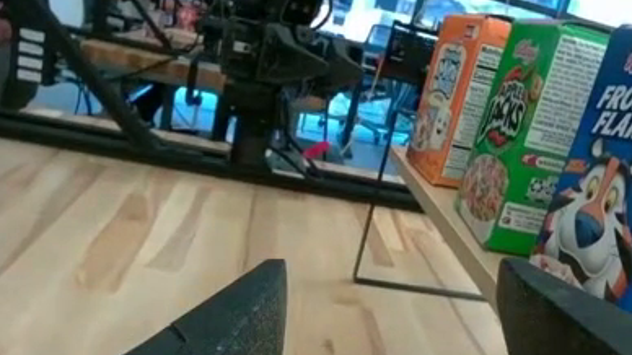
<question>what is distance of the spot at pixel (548, 318) to the camera</question>
<answer>From where the picture was taken, the spot at pixel (548, 318) is about 3.2 in away.</answer>
<question>what is distance of the spot at pixel (256, 347) to the camera</question>
<answer>From where the picture was taken, the spot at pixel (256, 347) is about 3.2 in away.</answer>
<question>what is distance of the spot at pixel (460, 321) to the camera</question>
<answer>From where the picture was taken, the spot at pixel (460, 321) is about 18.4 in away.</answer>
<question>what is distance of the spot at pixel (253, 253) to the camera</question>
<answer>From where the picture was taken, the spot at pixel (253, 253) is about 20.3 in away.</answer>
<question>what is distance of the spot at pixel (106, 96) to the camera</question>
<answer>From where the picture was taken, the spot at pixel (106, 96) is about 28.1 in away.</answer>
